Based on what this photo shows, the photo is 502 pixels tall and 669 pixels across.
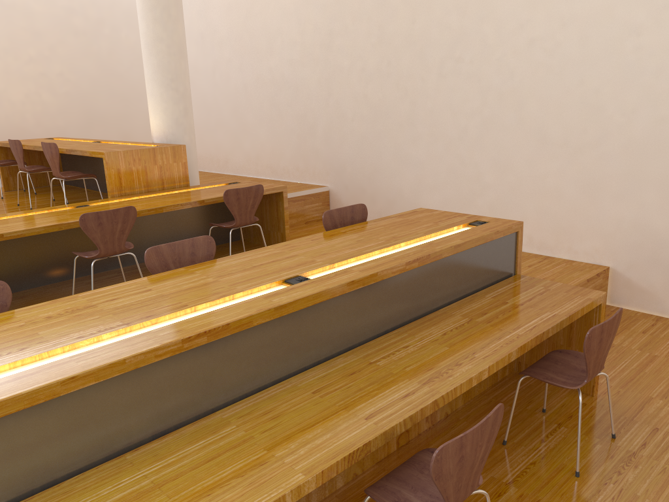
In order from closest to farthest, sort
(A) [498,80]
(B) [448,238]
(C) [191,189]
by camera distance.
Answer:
1. (B) [448,238]
2. (A) [498,80]
3. (C) [191,189]

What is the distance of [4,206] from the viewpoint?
605cm

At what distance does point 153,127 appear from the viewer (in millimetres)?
5724

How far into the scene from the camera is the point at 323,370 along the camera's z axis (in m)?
2.34

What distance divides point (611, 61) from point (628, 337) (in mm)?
1987

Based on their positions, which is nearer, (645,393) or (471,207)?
(645,393)

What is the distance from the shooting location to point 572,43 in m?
4.38

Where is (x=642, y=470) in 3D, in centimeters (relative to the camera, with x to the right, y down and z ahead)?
(138, 98, 260)

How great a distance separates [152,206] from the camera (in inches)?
173

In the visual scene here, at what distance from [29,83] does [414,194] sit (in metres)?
5.40

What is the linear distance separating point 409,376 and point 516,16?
3562 millimetres

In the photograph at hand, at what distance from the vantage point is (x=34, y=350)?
6.10 feet

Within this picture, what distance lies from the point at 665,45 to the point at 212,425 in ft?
12.7

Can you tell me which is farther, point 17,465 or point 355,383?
point 355,383

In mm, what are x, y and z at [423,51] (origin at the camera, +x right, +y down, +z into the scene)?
(823, -1837, 5349)

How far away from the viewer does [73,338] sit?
1.94m

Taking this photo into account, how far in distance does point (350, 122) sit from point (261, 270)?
3.88 m

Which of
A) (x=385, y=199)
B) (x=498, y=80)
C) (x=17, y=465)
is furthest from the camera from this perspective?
(x=385, y=199)

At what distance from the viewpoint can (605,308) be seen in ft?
14.8

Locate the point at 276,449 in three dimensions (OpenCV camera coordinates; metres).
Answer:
(-0.18, 0.62, 1.82)

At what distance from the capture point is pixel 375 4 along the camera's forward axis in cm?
563

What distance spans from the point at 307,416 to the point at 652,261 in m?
3.39

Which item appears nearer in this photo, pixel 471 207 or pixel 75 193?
pixel 471 207
